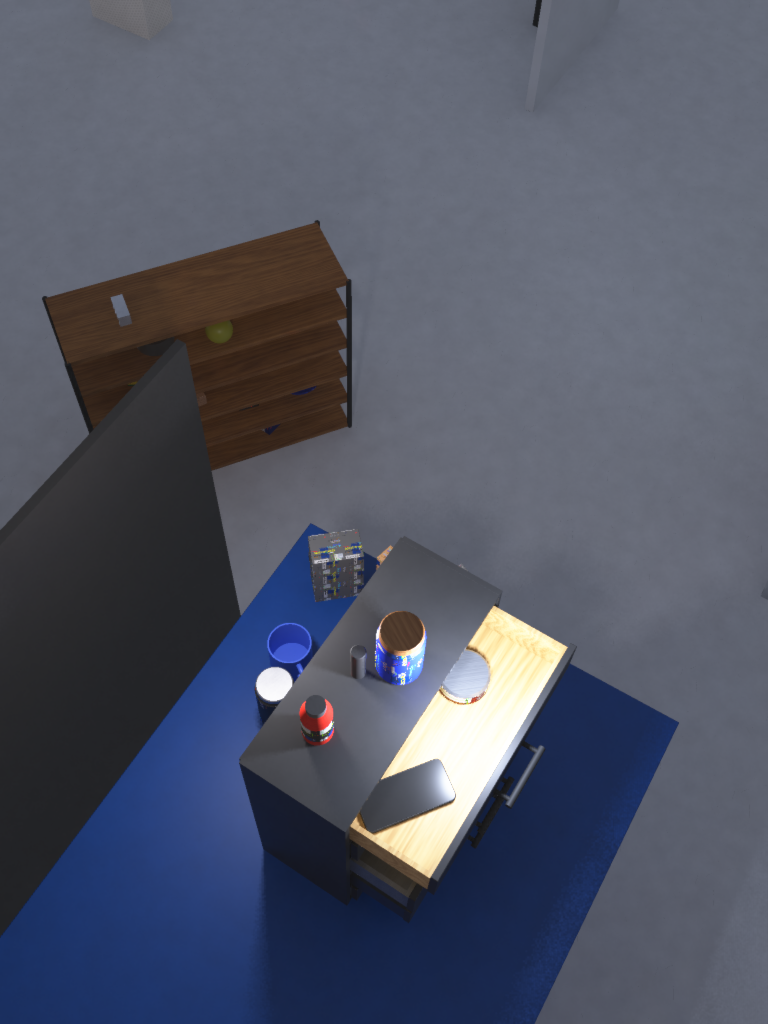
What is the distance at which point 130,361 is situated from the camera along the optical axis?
2.952 m

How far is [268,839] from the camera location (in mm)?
1891

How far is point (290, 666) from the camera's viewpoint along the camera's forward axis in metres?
2.102

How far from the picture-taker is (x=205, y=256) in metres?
2.982

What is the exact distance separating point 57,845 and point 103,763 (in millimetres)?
230

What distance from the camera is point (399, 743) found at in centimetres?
159.0

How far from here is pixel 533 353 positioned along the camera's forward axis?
3.701 metres

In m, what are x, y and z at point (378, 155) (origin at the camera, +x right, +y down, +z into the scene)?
(-0.021, -1.388, 4.200)

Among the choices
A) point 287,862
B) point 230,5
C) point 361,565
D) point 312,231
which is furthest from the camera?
point 230,5

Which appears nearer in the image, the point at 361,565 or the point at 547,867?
the point at 547,867

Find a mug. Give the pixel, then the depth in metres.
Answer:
(290,648), 2.200 metres

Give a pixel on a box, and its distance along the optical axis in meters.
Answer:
(336,565), 2.140 meters

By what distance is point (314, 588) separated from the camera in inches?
86.87

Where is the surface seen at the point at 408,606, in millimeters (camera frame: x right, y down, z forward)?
(39, 150, 1707)

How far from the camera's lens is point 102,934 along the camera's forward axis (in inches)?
75.20

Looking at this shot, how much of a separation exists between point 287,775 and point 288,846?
0.334m

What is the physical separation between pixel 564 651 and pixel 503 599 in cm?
150.6

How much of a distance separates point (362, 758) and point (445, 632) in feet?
0.788

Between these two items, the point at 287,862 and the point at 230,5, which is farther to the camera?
the point at 230,5
